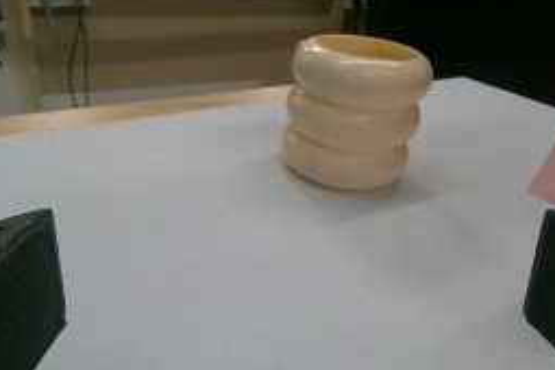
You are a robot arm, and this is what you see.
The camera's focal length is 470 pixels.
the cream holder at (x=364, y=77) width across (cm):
10
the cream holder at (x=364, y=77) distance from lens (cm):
32
